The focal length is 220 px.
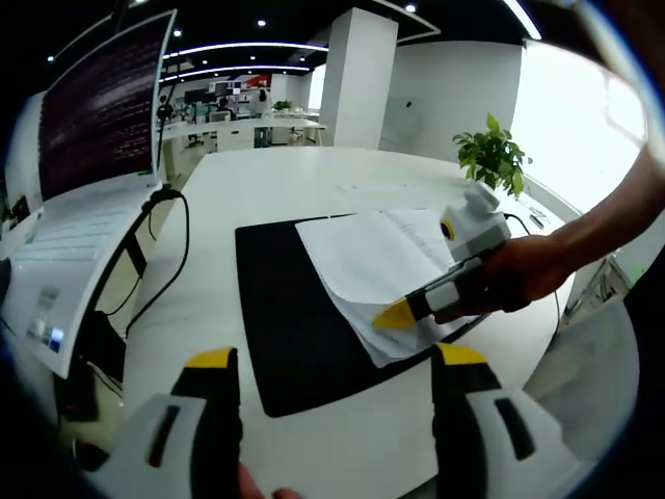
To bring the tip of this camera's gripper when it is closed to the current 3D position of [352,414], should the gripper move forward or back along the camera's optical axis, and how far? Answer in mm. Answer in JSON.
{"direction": "forward", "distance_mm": 45}

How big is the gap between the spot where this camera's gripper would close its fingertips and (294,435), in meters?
0.11

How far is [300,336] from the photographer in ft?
0.74

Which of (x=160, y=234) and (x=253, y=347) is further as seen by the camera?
(x=160, y=234)

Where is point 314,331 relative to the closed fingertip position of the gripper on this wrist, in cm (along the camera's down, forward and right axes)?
(3.2, 11.6, -2.6)

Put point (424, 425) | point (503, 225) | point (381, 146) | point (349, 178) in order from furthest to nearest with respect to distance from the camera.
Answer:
point (381, 146), point (349, 178), point (503, 225), point (424, 425)

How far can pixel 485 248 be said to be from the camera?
19.1 cm

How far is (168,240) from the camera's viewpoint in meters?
0.32

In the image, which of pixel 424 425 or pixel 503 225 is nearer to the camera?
pixel 424 425

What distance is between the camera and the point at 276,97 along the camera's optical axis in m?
5.81

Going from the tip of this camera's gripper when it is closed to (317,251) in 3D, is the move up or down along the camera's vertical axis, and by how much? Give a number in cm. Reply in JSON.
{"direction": "up", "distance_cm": 5.6}

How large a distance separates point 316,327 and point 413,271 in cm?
17.5

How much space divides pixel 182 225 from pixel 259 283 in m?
0.24

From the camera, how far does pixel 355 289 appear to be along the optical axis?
0.943ft

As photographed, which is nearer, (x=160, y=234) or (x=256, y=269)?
(x=256, y=269)

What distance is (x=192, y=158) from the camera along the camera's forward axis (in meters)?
3.38

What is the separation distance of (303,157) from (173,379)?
846 millimetres

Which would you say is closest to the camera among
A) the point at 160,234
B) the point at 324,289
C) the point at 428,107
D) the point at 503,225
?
the point at 503,225

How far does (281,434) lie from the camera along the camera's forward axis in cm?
13.7

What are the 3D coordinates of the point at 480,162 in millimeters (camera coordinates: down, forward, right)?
(-380, 750, 638)

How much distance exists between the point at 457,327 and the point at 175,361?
342mm

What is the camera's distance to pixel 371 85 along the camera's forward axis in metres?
2.29

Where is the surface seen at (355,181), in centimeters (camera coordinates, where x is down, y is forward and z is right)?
(-20.8, 64.5, 6.4)

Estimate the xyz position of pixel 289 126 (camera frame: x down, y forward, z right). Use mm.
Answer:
(-1336, 2075, -494)

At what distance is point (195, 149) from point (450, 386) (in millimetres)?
5680

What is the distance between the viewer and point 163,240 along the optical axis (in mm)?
319

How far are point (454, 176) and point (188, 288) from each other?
1.24 metres
